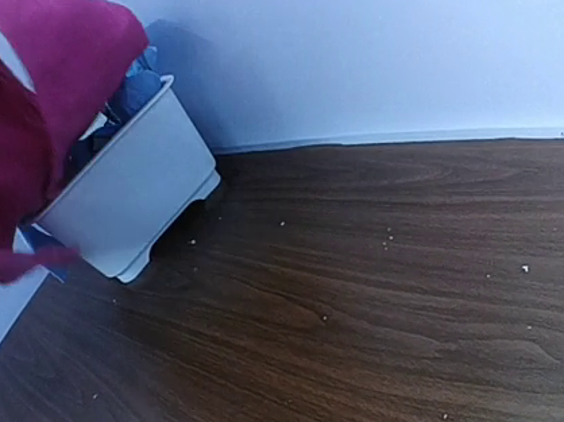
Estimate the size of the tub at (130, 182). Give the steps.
True size ~ 22.8 cm
Edge pixels: (81, 253), (194, 125)
Size in pixels = sqrt((194 - 81)**2 + (253 - 125)**2) = 171 px
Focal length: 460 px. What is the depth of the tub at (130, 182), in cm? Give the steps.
Distance = focal length * true size / size in pixels = 460 * 22.8 / 171 = 61.3 cm
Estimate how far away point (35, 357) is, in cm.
64.5
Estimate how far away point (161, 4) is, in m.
0.555
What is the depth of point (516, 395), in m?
0.267
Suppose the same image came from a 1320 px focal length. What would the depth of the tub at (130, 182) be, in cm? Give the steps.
Distance = focal length * true size / size in pixels = 1320 * 22.8 / 171 = 176.0 cm
